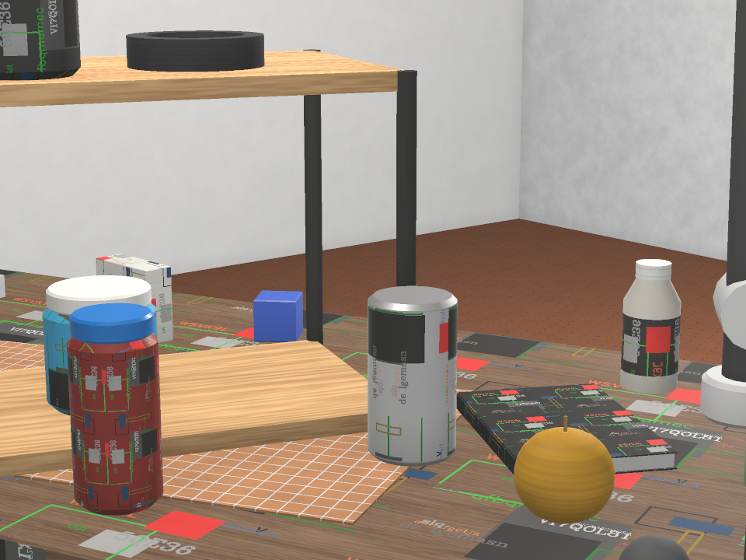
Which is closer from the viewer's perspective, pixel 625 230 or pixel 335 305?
pixel 335 305

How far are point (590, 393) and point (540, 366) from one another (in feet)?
0.434

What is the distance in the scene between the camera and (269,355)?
132.7cm

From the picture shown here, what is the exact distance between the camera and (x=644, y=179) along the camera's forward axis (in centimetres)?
486.9

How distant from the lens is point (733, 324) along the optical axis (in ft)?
3.817

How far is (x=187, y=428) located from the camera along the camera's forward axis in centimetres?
113.0

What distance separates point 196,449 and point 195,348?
29.9cm

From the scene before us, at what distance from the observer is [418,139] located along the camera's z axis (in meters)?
4.991

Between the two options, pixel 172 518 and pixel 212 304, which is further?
pixel 212 304

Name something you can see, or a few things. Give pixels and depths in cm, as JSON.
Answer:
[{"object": "jar", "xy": [115, 408], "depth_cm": 97.7}, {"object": "book", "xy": [548, 409], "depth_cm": 118.0}]

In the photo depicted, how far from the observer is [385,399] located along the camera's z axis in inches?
42.63

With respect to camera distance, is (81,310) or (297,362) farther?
(297,362)

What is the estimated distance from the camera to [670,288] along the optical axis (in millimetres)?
1263

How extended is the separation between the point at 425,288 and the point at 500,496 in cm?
17.1

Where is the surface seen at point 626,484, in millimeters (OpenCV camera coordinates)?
(181, 145, 1061)

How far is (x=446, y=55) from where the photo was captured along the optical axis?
5.005 metres

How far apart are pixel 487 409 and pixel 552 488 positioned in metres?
0.223

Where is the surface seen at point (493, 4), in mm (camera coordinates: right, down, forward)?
(410, -941, 5097)
